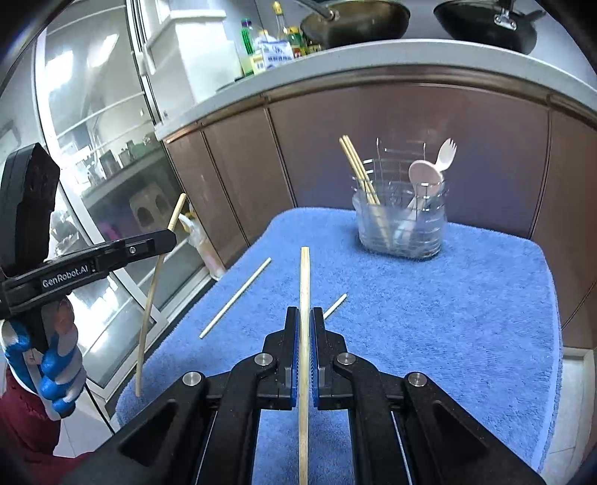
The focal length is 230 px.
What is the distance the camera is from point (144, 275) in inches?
37.12

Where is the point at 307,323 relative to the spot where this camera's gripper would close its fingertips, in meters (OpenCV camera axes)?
(0.001, -0.002, -0.019)

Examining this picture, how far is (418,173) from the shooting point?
0.859 ft

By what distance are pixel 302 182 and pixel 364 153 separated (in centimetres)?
17.2

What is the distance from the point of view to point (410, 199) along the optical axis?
11.93 inches

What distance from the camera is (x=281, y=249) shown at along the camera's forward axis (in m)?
0.44

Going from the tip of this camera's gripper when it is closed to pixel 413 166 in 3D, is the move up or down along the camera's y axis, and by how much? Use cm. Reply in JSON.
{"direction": "up", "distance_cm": 15.2}

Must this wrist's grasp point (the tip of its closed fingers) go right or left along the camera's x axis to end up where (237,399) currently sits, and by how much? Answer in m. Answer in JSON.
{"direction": "left", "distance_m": 0.020}

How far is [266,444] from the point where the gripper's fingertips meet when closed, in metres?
0.18

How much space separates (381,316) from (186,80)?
2.424 ft

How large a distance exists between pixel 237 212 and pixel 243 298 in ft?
1.41

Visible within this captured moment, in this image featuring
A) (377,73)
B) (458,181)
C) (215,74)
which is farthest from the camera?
(215,74)

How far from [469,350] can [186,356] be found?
38.3 centimetres

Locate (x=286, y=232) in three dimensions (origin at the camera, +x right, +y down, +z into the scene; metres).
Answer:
(-0.038, -0.046, 0.486)

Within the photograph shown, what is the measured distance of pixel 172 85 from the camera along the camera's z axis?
0.48 m

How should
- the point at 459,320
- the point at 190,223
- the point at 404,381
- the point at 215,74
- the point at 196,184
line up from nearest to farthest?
1. the point at 404,381
2. the point at 459,320
3. the point at 215,74
4. the point at 196,184
5. the point at 190,223

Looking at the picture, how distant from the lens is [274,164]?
1.708ft

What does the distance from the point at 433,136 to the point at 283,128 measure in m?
0.31

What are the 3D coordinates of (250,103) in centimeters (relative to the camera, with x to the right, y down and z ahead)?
(-12.3, -34.4, 43.0)

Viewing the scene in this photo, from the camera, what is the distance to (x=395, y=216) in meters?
0.31

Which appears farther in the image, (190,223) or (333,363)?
(190,223)

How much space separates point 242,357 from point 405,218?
0.29 m

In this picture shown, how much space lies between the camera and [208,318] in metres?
0.34

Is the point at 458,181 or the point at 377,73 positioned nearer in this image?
the point at 377,73

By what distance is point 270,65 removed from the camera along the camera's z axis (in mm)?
531

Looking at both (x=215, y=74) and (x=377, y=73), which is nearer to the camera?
(x=377, y=73)

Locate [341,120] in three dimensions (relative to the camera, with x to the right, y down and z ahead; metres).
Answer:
(0.069, -0.250, 0.373)
